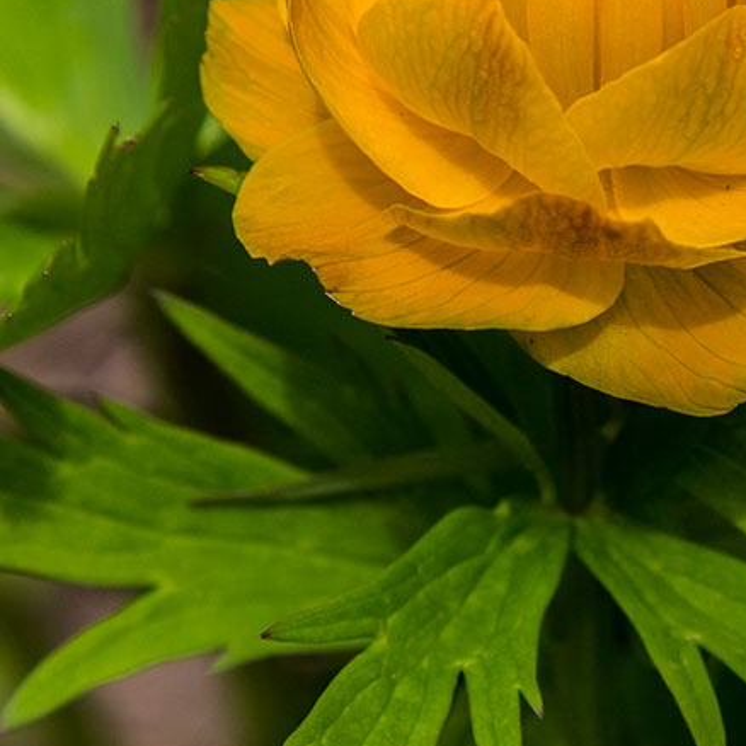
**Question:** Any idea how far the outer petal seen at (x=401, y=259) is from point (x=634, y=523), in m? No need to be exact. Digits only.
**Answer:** 0.03

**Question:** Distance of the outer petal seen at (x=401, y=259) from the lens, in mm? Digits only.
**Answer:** 162

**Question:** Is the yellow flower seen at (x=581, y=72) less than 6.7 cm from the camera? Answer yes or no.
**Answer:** no

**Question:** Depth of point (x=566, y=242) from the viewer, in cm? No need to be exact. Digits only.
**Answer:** 16

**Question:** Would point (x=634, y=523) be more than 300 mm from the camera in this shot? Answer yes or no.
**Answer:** no

